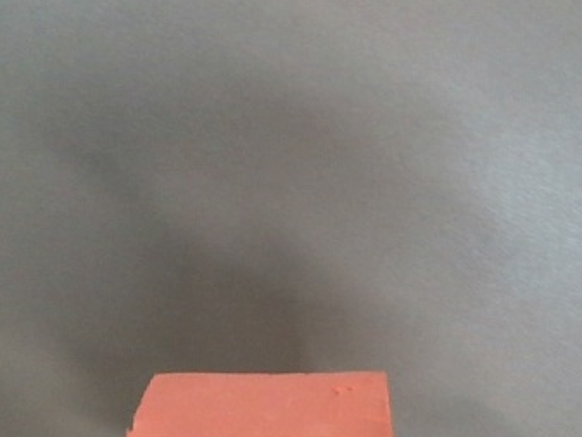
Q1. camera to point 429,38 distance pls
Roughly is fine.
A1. 220 millimeters.

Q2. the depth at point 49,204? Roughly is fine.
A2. 245 millimeters.

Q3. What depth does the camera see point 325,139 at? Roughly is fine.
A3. 228 millimeters.

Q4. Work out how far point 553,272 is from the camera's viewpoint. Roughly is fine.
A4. 221 millimeters.

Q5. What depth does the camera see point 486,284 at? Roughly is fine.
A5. 225 millimeters.

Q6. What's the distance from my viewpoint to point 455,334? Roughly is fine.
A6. 228 millimeters.

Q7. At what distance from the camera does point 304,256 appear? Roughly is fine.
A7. 233 millimeters.

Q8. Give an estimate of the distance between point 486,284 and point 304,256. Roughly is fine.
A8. 63 millimeters.

